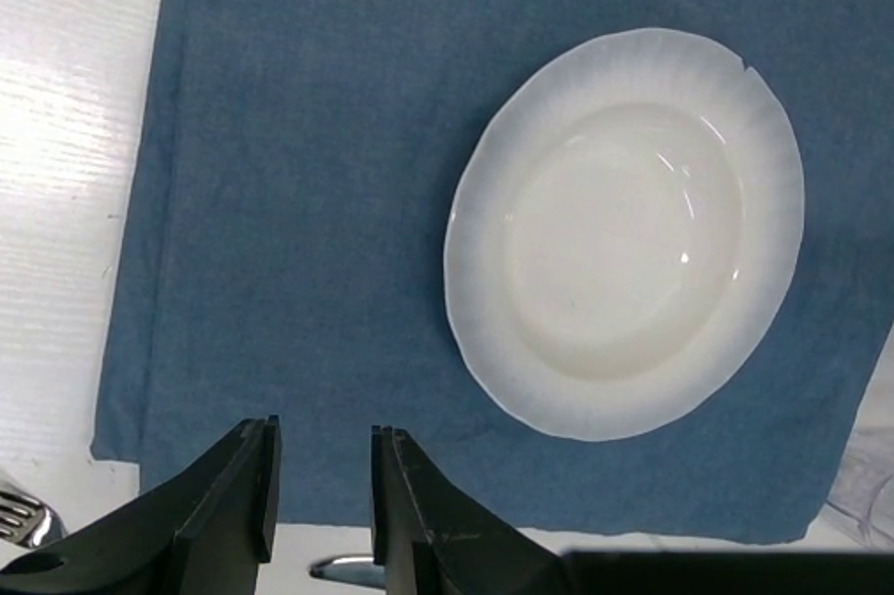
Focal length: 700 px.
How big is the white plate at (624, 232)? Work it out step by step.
True size ~ 20.7 cm
Opposite edges: (529, 423), (719, 44)
Size in the image = sqrt((719 - 529)**2 + (423 - 44)**2) = 424 px
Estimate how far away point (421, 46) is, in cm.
32.9
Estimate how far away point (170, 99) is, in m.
0.310
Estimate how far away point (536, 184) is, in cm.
35.8
